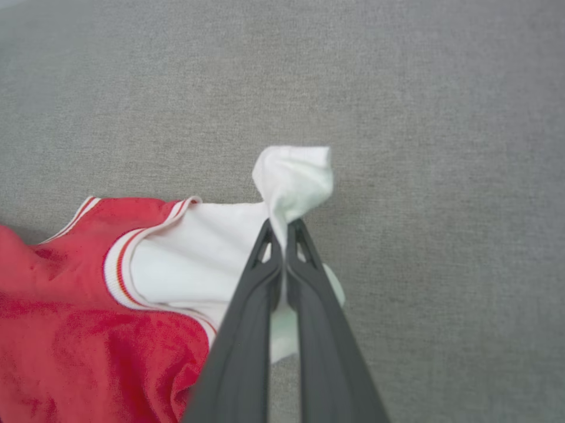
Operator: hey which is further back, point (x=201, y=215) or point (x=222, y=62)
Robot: point (x=222, y=62)
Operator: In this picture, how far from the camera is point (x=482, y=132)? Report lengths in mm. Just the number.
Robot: 182
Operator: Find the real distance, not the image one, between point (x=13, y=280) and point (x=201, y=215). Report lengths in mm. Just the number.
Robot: 141
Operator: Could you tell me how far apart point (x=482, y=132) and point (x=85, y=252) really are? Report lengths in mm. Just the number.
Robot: 265
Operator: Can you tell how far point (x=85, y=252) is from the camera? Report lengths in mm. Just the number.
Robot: 178
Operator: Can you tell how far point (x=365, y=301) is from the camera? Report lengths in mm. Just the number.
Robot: 169
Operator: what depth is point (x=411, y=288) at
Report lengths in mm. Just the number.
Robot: 166
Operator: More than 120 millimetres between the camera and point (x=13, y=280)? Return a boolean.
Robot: true
